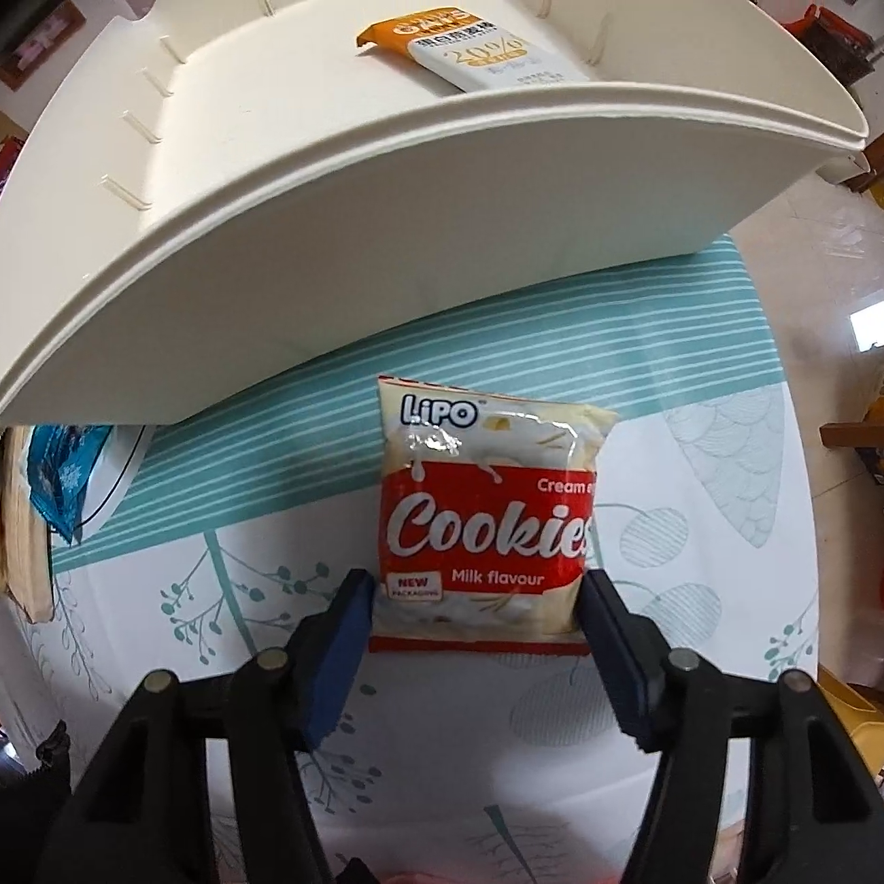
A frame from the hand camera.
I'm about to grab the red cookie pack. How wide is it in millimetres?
About 58 mm.
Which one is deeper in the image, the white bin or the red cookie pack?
The red cookie pack.
